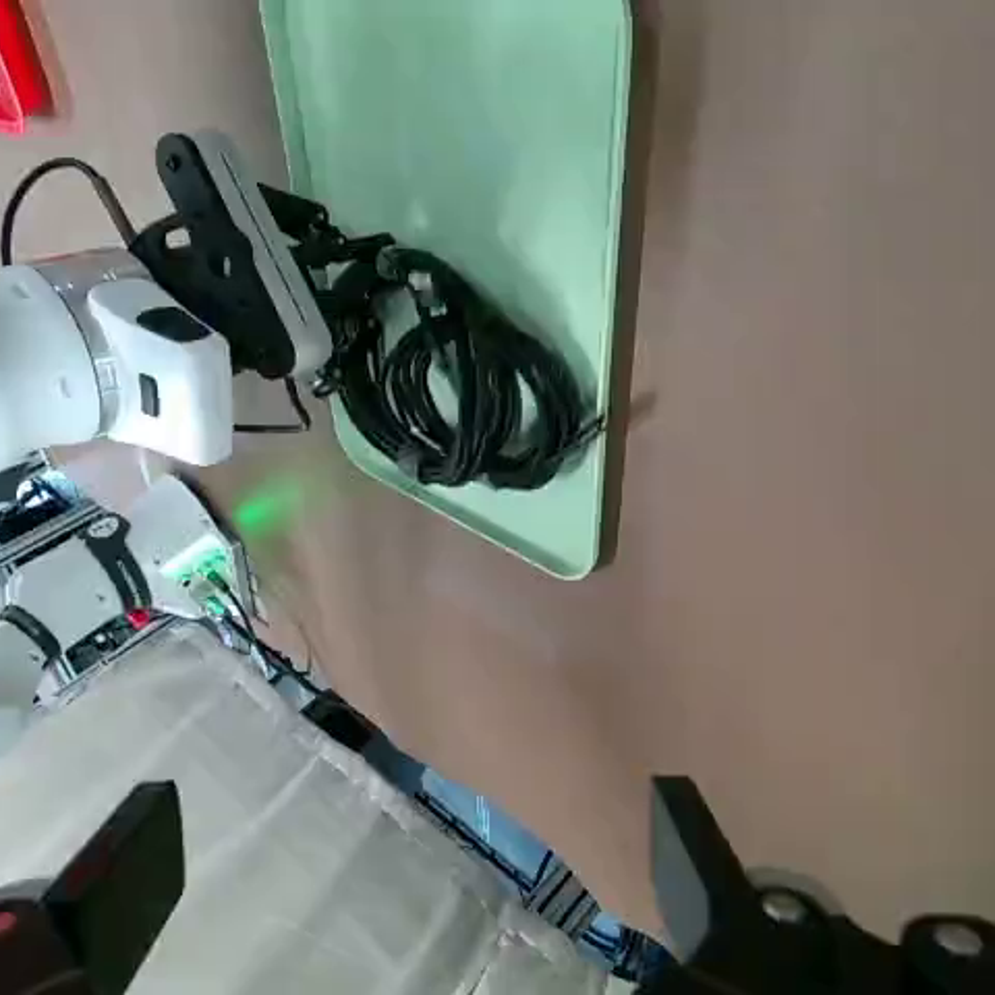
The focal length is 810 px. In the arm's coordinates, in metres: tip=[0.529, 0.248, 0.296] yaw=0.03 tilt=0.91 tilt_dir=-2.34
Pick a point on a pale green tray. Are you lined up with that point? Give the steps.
Pale green tray: pixel (465, 146)
Where the gripper would land if it went straight down: (942, 284)
Offset right in the image: about -0.258 m
Offset up in the image: about 0.006 m
Image right, in the arm's axes = (cos(yaw), sin(yaw)) = (cos(0.03), sin(0.03)) = (1.000, 0.030)
Image up, in the arm's axes = (-sin(yaw), cos(yaw)) = (-0.030, 1.000)
Move = offset right * image right + offset up * image up = -0.258 * (1.000, 0.030) + 0.006 * (-0.030, 1.000) = (-0.258, -0.002) m
Goal = tip + move = (0.529, 0.248) + (-0.258, -0.002) = (0.271, 0.246) m
Distance to move = sqrt((-0.258)^2 + (-0.002)^2) = 0.258 m
Lined up (within 0.02 m)? 0.258 >= 0.02, so no
